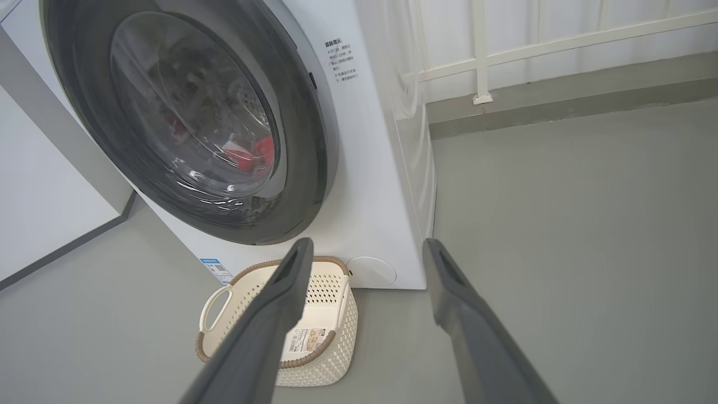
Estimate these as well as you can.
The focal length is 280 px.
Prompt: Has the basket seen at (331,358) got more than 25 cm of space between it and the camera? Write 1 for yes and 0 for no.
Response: 1

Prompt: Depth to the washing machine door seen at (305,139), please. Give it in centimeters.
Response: Looks like 35 cm.

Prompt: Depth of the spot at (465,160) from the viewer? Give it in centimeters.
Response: Looks like 96 cm.

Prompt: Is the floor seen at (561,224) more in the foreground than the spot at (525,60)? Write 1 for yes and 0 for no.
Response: 1

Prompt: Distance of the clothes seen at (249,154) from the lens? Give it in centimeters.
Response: Around 56 cm.

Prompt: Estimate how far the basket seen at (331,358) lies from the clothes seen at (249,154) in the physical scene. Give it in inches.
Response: Around 17 in.

